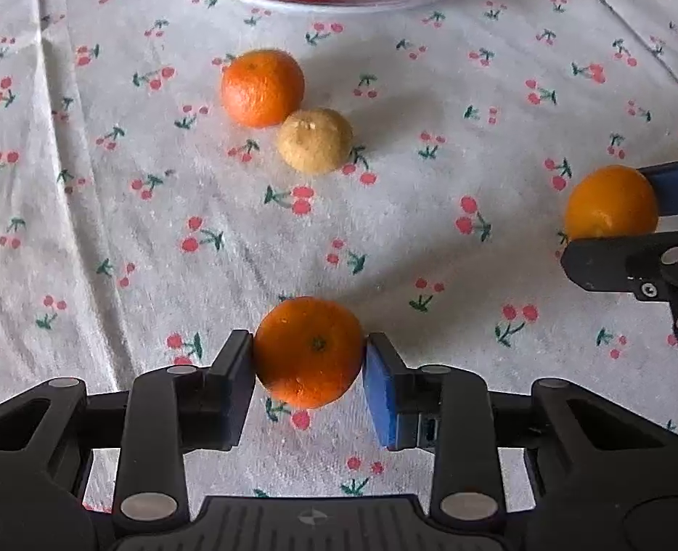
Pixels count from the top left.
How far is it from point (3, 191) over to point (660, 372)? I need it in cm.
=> 26.9
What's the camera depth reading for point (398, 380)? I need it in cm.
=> 11.3
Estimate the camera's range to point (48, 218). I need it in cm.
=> 18.8
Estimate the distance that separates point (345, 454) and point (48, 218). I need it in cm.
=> 14.0
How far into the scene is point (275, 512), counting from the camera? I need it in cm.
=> 6.4
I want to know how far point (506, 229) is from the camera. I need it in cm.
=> 19.6
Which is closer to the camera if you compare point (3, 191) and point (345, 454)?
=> point (345, 454)
